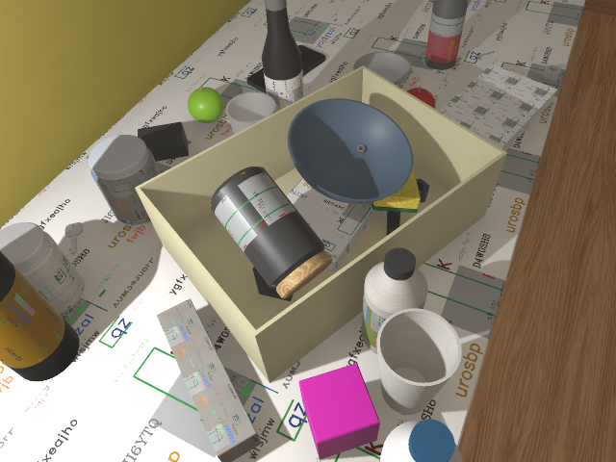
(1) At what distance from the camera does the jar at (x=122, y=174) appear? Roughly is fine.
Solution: The camera is 25 in from the jar at (x=122, y=174).
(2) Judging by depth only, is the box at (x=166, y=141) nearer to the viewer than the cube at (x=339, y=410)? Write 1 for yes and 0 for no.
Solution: 0
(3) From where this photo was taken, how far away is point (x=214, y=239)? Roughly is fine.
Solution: 27 in, roughly.
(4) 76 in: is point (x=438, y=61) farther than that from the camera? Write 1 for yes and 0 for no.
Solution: 0
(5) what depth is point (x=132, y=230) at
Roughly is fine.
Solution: I'd estimate 28 in.
